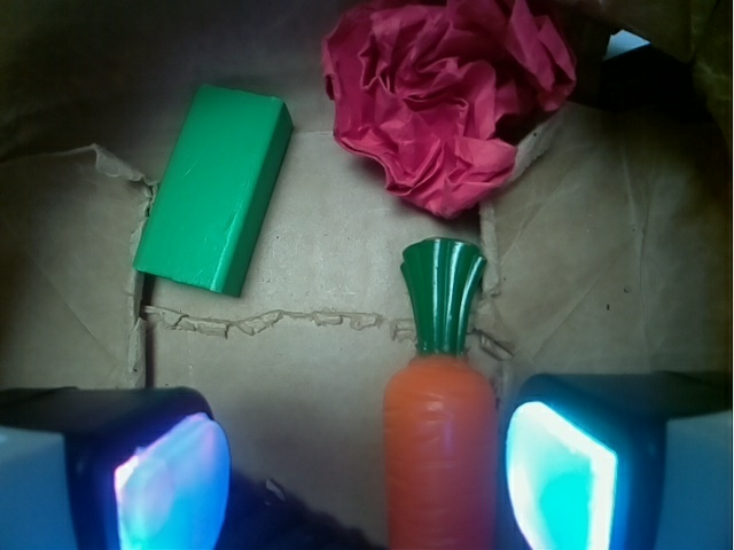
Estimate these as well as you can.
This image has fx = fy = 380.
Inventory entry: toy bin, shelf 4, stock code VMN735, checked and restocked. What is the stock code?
VMN735
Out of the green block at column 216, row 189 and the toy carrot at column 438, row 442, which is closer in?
toy carrot
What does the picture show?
A green block, a crumpled red paper ball and a toy carrot lie on worn brown cardboard, with two glowing gripper fingers in the foreground.
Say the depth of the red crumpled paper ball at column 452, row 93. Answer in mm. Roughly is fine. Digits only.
92
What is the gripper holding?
Nothing
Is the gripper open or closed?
Open
